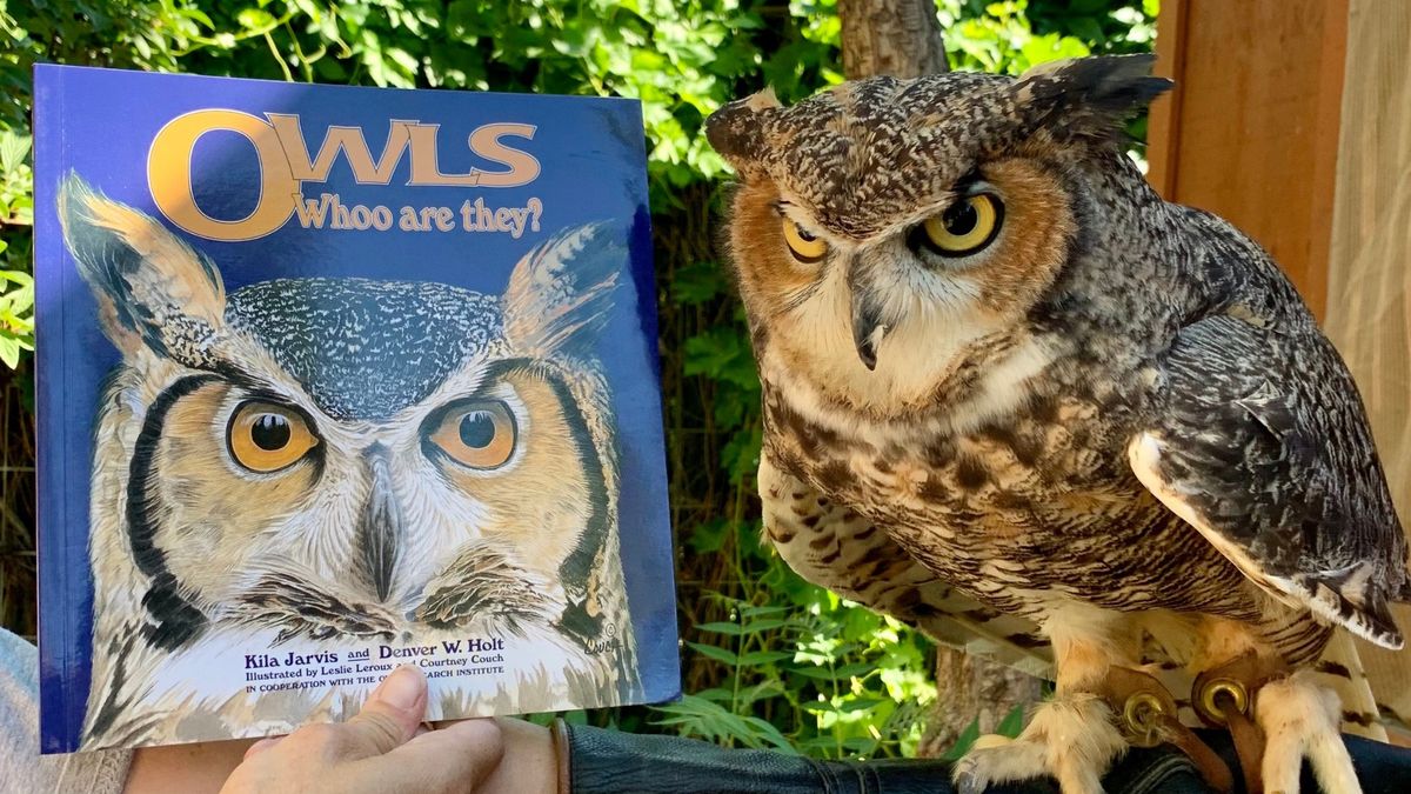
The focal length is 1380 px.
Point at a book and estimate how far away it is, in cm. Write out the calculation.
Location: (340, 405)
Endpoints: (216, 82), (459, 715)
Size in pixels = √((459 − 216)² + (715 − 82)²) = 678 px
True size ≈ 25.0 cm
Distance from the camera = focal length × true size ÷ size in pixels = 1380 × 25.0 ÷ 678 = 50.9 cm
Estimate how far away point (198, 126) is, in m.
0.502
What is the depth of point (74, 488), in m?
0.484
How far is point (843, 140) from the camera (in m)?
0.494
